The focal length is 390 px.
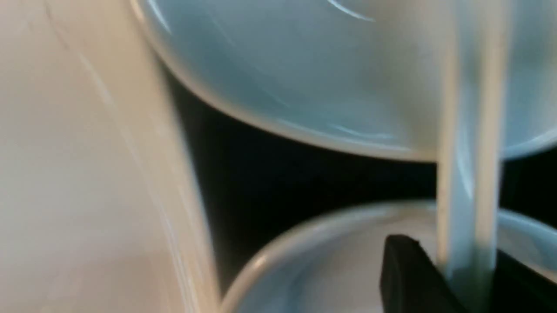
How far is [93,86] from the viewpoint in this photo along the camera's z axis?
0.386 ft

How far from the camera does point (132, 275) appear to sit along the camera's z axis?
151 mm

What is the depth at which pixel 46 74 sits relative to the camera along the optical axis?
0.114m

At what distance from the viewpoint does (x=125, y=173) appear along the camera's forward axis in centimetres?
13.4

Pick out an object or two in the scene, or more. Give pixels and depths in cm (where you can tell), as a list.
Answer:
- dish [304, 64]: 12.0 cm
- spoon [465, 174]

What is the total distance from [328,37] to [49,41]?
7.8cm

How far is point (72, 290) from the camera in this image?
14.7 centimetres

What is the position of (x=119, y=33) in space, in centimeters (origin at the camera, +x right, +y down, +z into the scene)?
(-4.7, -3.7, 11.2)

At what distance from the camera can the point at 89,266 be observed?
146mm

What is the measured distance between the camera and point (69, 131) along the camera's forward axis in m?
0.124

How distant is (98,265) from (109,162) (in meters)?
0.042

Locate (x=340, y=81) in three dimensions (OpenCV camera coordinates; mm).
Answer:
(17, -26, 123)

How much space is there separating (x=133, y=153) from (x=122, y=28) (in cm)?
4.0

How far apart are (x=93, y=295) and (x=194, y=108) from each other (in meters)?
0.083

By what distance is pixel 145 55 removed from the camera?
0.116 meters
